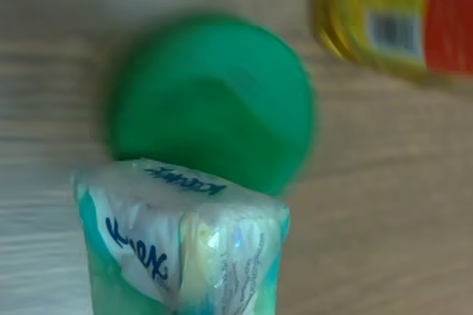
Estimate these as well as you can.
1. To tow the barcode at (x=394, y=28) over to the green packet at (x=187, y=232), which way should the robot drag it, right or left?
left
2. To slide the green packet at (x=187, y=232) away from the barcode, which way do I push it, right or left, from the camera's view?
left
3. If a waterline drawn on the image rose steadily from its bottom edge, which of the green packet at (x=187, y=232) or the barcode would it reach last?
the barcode
